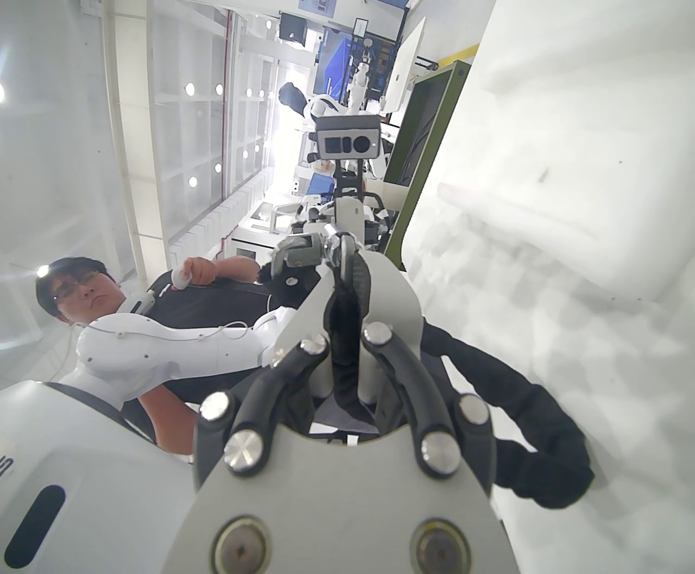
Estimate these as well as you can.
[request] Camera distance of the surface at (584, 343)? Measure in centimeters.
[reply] 17.4 centimeters
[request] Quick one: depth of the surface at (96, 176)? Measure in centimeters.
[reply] 413.2 centimeters
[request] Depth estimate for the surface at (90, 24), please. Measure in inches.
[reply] 132.9 inches
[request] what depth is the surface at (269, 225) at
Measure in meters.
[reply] 6.747 meters
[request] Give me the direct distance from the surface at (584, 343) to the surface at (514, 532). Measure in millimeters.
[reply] 159 millimeters
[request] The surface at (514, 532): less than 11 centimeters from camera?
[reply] No
